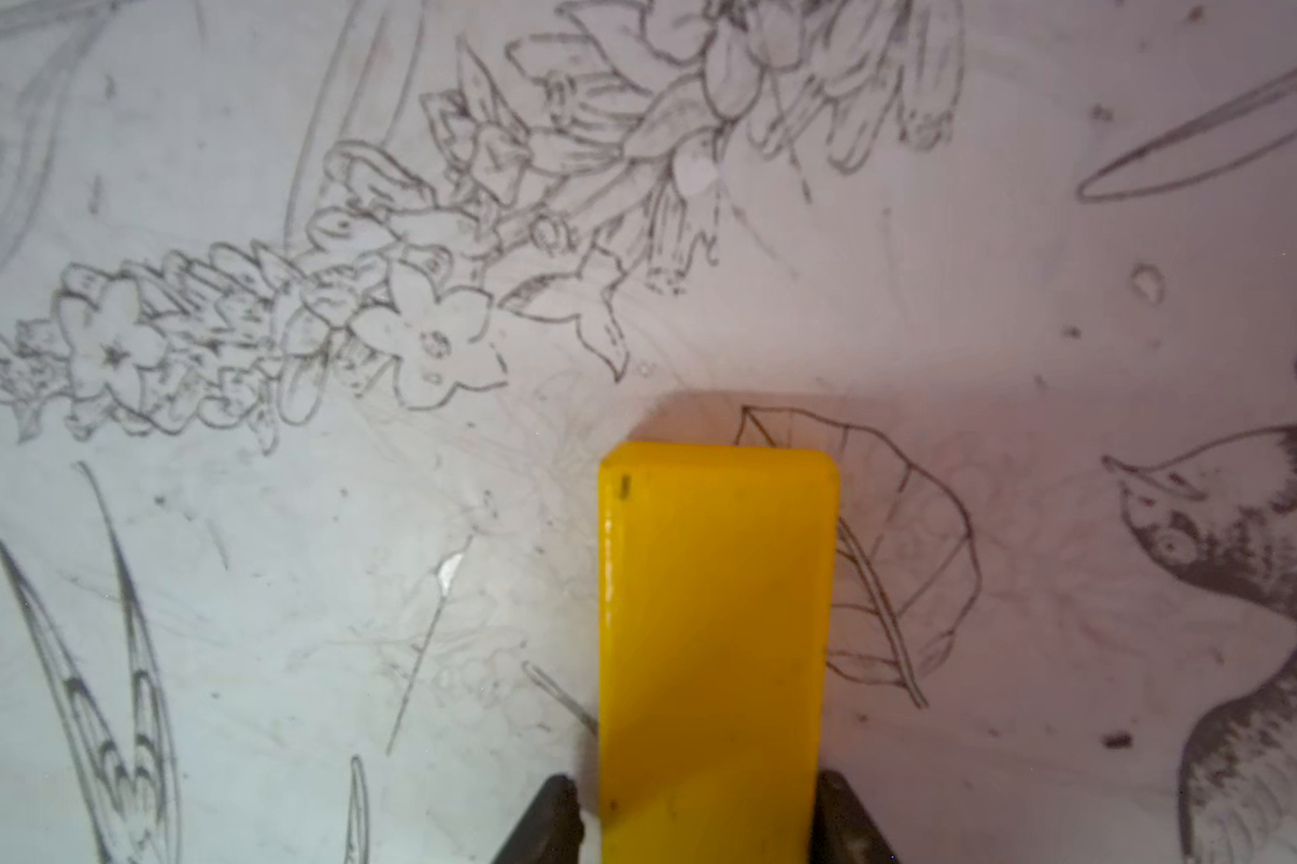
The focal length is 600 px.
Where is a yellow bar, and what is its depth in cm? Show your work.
Position in the image: (715, 519)
Endpoints: (600, 727), (818, 727)
Size in pixels = 818 - 600 = 218 px
Real size: about 2.9 cm
Distance = focal length * real size / size in pixels = 600 * 2.9 / 218 = 8.0 cm
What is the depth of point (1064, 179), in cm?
7.5
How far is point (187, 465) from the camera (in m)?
0.095
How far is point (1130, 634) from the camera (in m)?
0.087
